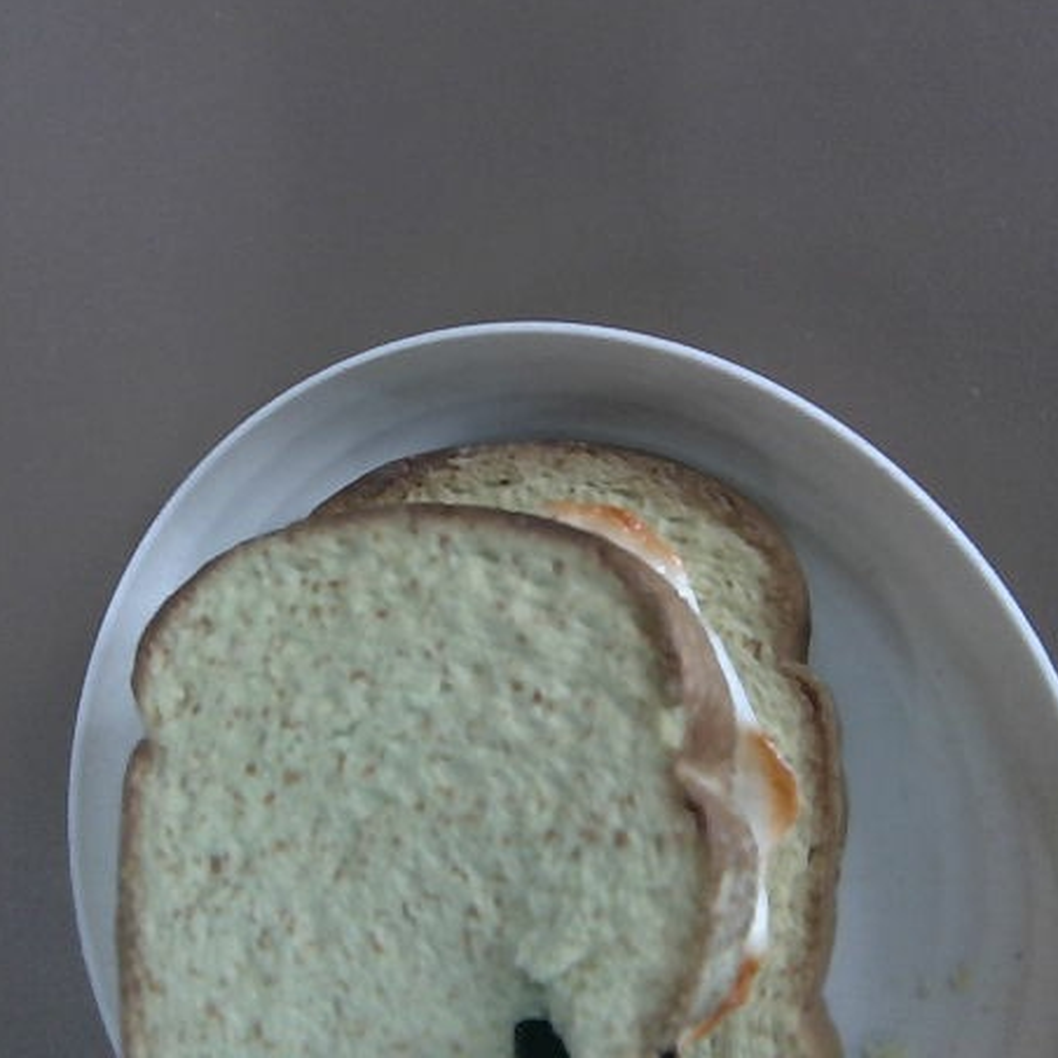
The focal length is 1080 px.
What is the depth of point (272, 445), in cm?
22.5
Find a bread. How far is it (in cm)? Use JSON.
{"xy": [431, 813], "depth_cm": 15.8}
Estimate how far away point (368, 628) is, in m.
0.165
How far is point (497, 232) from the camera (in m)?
0.228
